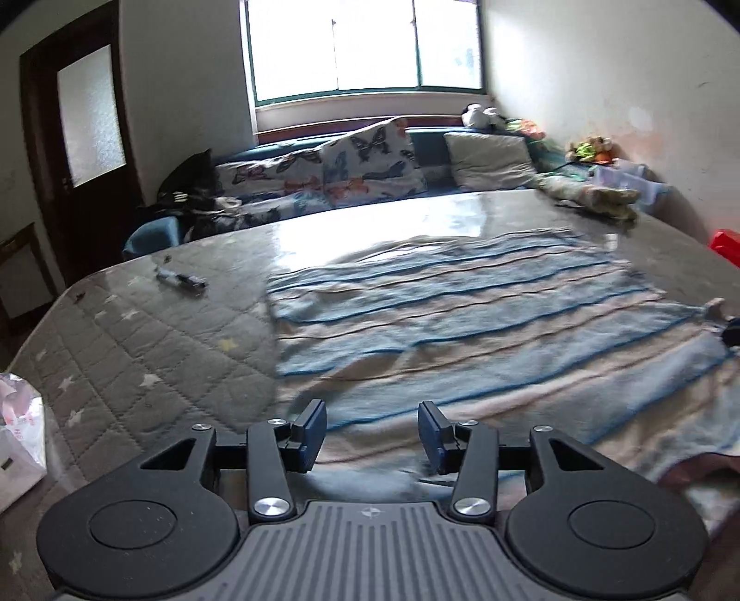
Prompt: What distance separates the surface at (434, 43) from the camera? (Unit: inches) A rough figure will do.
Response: 87 inches

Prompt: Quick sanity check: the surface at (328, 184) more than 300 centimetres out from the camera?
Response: nope

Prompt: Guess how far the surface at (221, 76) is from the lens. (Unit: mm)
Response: 1466 millimetres

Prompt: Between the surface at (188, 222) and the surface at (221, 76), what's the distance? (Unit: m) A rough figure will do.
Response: 1.00 metres

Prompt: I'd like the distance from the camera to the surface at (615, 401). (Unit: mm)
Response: 183 millimetres

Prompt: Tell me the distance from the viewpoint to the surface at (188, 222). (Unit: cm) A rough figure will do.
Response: 133 centimetres

